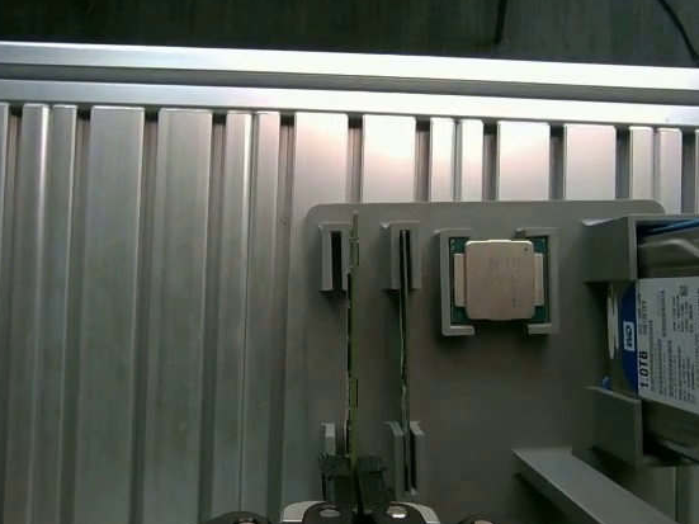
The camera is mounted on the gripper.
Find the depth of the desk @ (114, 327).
Around 27.9 cm.
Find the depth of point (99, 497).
Around 27.1 cm.
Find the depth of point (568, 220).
Around 29.4 cm.
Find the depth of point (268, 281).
Around 28.6 cm.
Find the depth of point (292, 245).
Around 28.8 cm.
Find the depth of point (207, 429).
Around 27.8 cm.
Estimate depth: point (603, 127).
Estimated at 30.6 cm.
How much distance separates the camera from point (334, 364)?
Around 28.0 cm.
